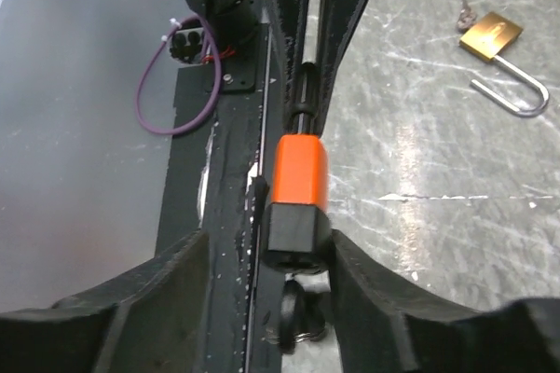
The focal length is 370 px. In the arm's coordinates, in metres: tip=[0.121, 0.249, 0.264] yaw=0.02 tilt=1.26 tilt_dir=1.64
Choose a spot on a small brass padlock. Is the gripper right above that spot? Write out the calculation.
Small brass padlock: pixel (495, 32)
Where the gripper would land: (319, 299)
Offset right in the image ≈ 0.224 m
Offset up in the image ≈ 0.303 m
Image right, in the arm's axes = (cos(yaw), sin(yaw)) = (cos(0.02), sin(0.02)) = (1.000, 0.020)
Image up, in the arm's axes = (-sin(yaw), cos(yaw)) = (-0.020, 1.000)
Move = offset right · image right + offset up · image up = 0.224 · (1.000, 0.020) + 0.303 · (-0.020, 1.000) = (0.218, 0.307) m
Target = tip + move = (0.121, 0.249) + (0.218, 0.307) = (0.339, 0.556) m
Length of the move = √(0.218² + 0.307²) = 0.377 m
Lined up (within 0.02 m)? 0.377 ≥ 0.02, so no
